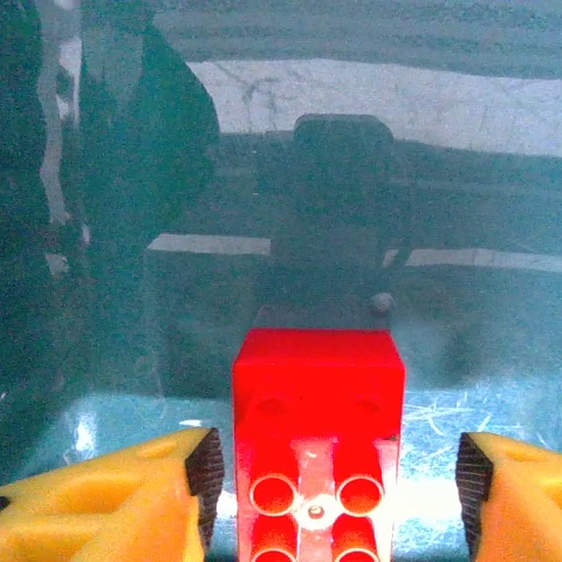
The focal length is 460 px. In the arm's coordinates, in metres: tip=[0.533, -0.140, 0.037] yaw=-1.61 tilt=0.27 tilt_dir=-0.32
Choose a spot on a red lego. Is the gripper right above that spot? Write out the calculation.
Red lego: at (316, 392)
Going straight down, the gripper lands at: (340, 452)
Error right in the image ≈ -0.006 m
Error up in the image ≈ 0.015 m
Image right, in the arm's axes = (cos(yaw), sin(yaw)) = (cos(-1.61), sin(-1.61)) = (-0.039, -0.999)
Image up, in the arm's axes = (-sin(yaw), cos(yaw)) = (0.999, -0.039)
Move = error right × image right + error up × image up = -0.006 × (-0.039, -0.999) + 0.015 × (0.999, -0.039) = (0.015, 0.005) m
Goal = tip + move = (0.533, -0.140) + (0.015, 0.005) = (0.548, -0.135) m
Length of the move = √(0.015² + 0.005²) = 0.016 m
Lined up (within 0.02 m)? 0.016 < 0.02, so yes
